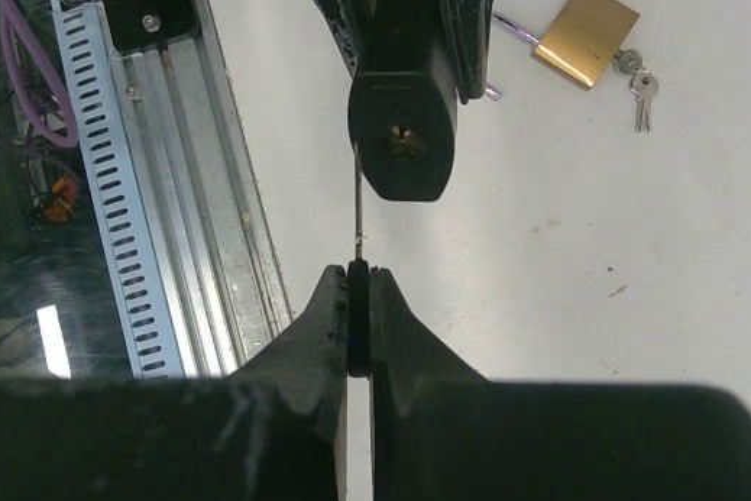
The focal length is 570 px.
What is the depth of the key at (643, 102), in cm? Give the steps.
Physical span ≈ 4.5 cm
Opposite edges: (643, 70), (643, 131)
Apparent span = 131 - 70 = 61 px
Depth = focal length · physical span / apparent span = 570 · 4.5 / 61 = 42.0 cm
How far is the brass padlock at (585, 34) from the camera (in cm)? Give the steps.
Physical span ≈ 5.0 cm
Opposite edges: (557, 16), (616, 54)
Apparent span = √((616 - 557)² + (54 - 16)²) = 70 px
Depth = focal length · physical span / apparent span = 570 · 5.0 / 70 = 40.7 cm
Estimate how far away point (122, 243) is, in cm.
43.3
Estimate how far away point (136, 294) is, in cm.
42.8
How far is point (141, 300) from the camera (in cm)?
42.8
